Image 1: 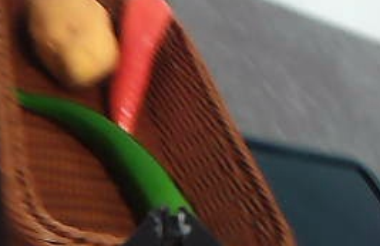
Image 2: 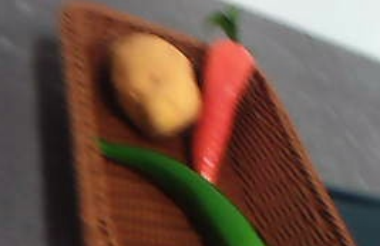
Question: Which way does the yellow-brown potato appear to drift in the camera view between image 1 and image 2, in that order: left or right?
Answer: Right.

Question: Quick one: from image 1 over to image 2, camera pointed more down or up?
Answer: Up.

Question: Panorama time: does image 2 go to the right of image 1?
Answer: No.

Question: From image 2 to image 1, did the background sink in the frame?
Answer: No.

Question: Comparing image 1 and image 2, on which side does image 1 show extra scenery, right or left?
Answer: Right.

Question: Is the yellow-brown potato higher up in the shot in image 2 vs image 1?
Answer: No.

